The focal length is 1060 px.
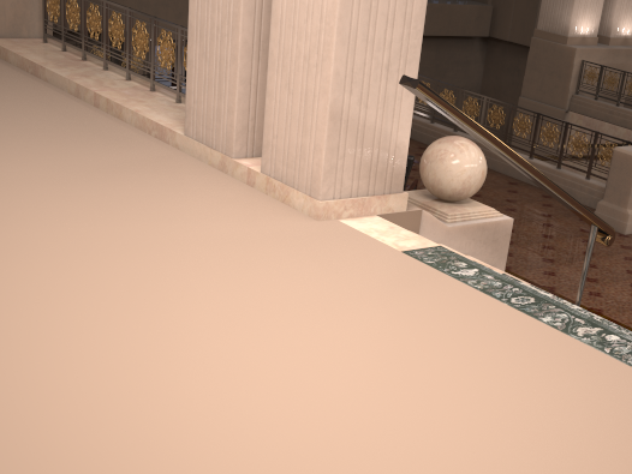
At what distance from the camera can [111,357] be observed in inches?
184

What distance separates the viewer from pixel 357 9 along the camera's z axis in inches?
260

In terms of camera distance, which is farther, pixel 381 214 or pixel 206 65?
pixel 206 65

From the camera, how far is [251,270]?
5.90m

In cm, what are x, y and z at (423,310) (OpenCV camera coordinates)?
(57, 38, 558)

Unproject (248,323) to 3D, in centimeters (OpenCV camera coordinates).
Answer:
(-33, 42, 518)

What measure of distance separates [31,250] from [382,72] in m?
2.45

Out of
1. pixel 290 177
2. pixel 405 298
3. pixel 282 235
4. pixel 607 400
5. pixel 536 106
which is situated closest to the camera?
pixel 607 400

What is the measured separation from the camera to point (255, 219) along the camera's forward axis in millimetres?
6809

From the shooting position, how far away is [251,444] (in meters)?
4.04

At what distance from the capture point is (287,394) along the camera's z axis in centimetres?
448

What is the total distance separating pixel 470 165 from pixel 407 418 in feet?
12.3

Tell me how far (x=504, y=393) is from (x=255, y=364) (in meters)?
1.13

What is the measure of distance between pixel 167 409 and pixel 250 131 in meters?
3.73

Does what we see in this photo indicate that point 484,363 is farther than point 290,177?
No

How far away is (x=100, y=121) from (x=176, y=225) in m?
2.64

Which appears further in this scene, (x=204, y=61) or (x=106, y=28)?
(x=106, y=28)

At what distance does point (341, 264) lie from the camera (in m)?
6.14

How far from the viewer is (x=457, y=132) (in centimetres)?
1350

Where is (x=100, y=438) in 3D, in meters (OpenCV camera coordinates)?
(-0.81, 0.76, 3.98)

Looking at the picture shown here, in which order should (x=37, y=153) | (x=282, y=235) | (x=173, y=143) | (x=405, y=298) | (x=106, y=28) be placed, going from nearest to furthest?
1. (x=405, y=298)
2. (x=282, y=235)
3. (x=37, y=153)
4. (x=173, y=143)
5. (x=106, y=28)

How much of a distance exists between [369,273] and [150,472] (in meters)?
2.52

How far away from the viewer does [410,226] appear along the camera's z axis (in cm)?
738
